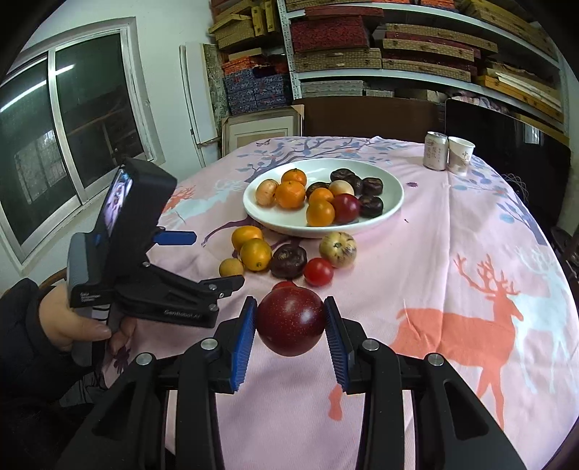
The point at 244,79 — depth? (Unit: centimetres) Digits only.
129.5

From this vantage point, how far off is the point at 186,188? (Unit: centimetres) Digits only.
51.1

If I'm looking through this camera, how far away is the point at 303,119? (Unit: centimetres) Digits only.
123.1

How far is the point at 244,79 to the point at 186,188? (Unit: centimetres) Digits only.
135.5

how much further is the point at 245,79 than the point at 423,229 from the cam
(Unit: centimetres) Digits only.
101.5

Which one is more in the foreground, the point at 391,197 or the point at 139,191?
point at 139,191

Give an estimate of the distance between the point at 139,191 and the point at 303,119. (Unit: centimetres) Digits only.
136.4

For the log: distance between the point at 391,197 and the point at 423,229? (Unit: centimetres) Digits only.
7.2

